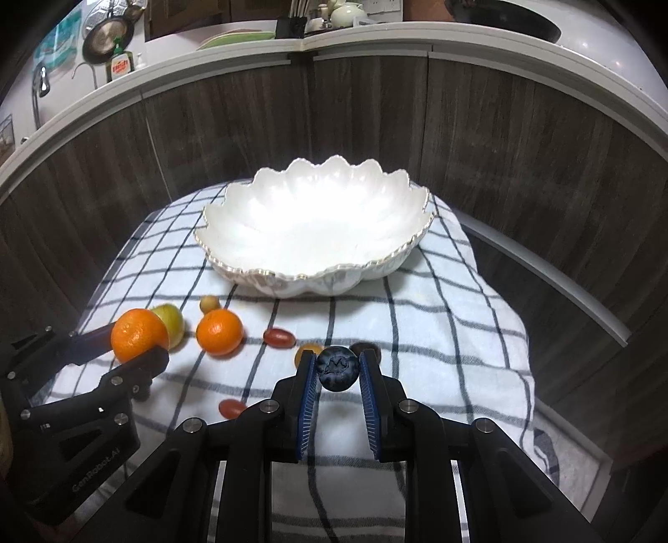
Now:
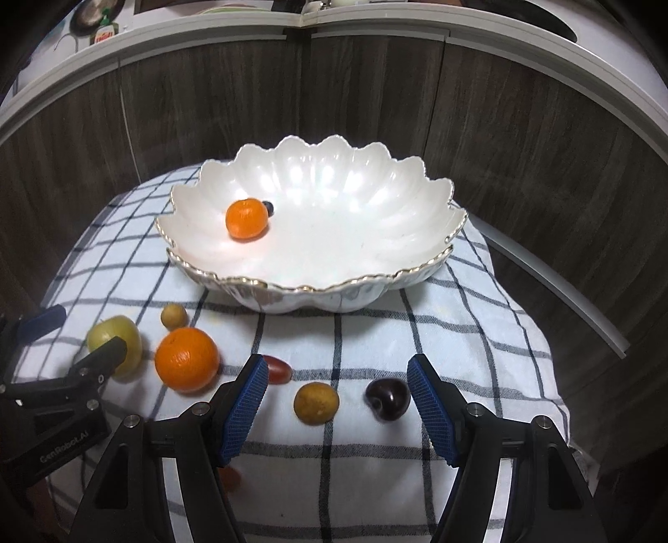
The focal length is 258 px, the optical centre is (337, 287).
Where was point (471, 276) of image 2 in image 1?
[448, 268]
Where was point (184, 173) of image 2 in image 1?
[210, 191]
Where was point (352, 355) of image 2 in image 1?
[342, 328]
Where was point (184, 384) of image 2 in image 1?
[217, 348]
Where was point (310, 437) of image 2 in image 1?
hidden
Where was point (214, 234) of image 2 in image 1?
[239, 242]
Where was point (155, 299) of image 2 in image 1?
[193, 294]
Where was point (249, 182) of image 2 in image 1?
[266, 200]
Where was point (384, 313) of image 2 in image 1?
[369, 298]
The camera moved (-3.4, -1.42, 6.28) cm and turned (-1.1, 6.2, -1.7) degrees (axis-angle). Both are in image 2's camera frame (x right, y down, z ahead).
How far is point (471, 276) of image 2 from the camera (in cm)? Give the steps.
Same point in image 1: (448, 268)
Lens distortion: too large to triangulate
Depth by eye ≈ 23.3 cm
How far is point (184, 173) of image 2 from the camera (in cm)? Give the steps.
Same point in image 1: (210, 191)
Lens distortion: too large to triangulate
Depth by eye ≈ 38.3 cm
